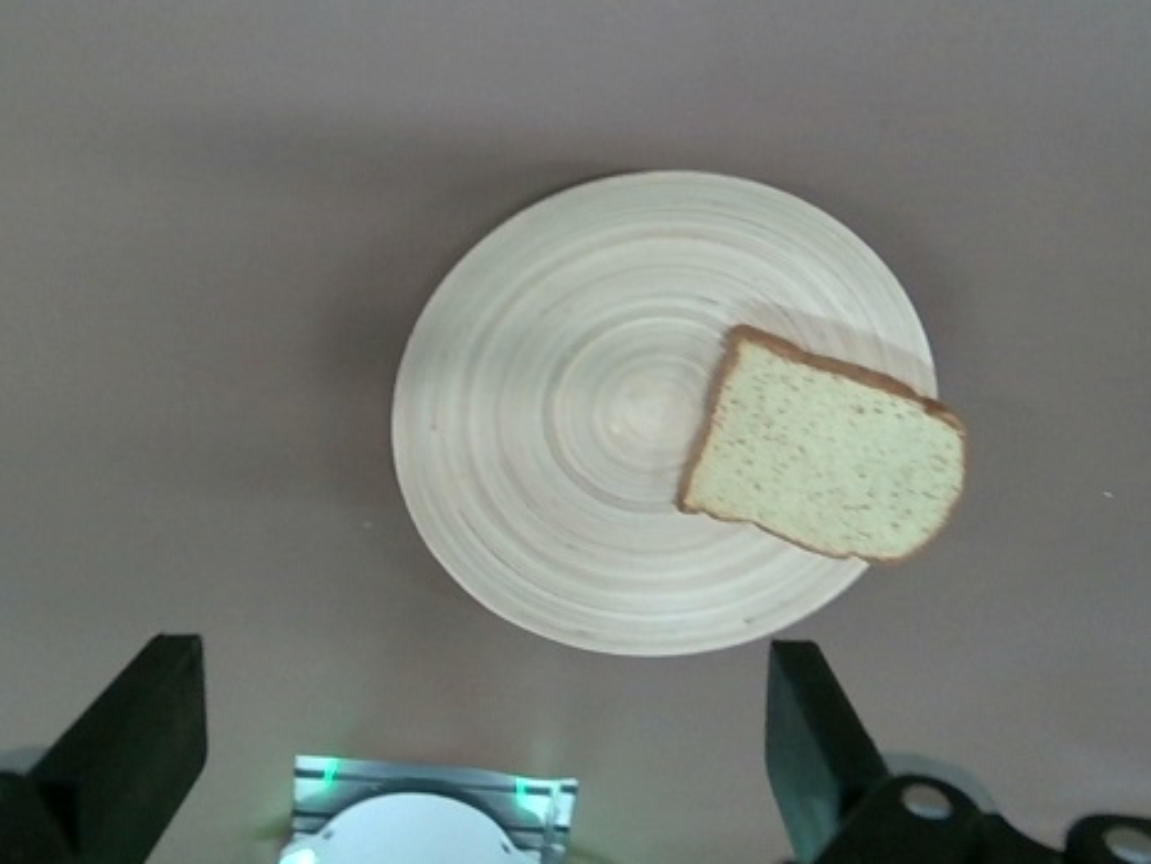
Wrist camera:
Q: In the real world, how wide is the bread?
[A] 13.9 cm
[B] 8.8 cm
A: A
